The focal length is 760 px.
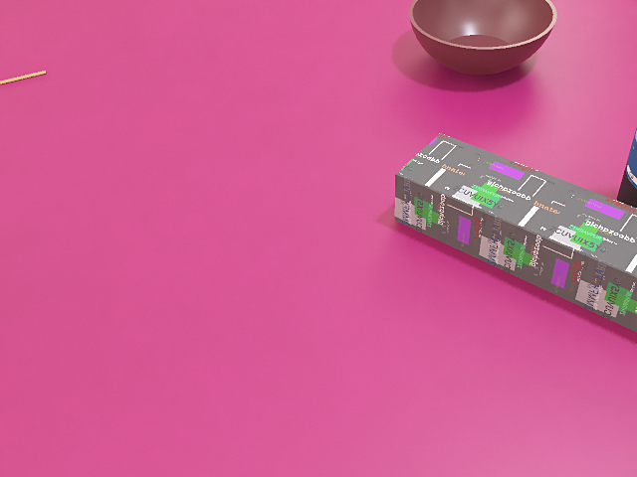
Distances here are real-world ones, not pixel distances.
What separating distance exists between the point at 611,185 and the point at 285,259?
226mm

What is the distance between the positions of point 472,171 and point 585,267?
0.092 metres

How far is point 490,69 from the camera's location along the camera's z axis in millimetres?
586

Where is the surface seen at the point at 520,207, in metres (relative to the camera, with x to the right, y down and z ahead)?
(0.117, -0.018, 0.439)

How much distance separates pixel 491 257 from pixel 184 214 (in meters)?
0.205

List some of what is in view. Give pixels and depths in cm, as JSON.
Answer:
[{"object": "bowl", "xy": [482, 32], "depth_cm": 65.2}]

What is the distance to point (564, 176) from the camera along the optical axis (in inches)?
20.37

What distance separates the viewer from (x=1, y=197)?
53.9 cm

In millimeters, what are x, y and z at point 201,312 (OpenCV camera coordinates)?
(-69, 44, 449)

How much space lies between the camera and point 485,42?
2.112 feet

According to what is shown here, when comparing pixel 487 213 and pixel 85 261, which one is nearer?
pixel 487 213

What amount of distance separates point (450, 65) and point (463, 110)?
42mm

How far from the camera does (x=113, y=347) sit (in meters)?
0.434

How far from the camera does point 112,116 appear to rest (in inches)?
23.77

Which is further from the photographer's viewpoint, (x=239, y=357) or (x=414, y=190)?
(x=414, y=190)

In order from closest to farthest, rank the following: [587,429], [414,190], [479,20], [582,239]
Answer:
[587,429], [582,239], [414,190], [479,20]

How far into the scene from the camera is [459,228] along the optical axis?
460mm

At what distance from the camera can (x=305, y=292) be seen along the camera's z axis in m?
0.455
